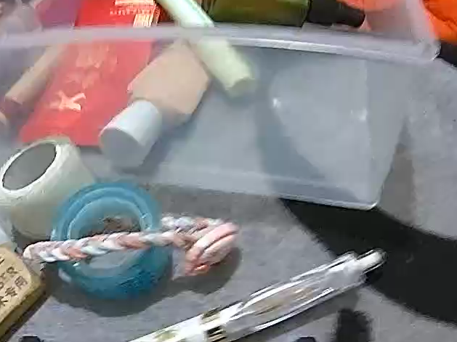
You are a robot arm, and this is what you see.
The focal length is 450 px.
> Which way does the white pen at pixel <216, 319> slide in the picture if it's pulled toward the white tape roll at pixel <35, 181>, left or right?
Left
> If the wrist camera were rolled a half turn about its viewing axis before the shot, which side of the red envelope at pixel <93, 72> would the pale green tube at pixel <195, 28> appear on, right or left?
Left
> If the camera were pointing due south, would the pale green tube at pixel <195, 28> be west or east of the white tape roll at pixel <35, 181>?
West
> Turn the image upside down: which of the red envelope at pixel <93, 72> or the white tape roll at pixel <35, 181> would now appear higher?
The white tape roll
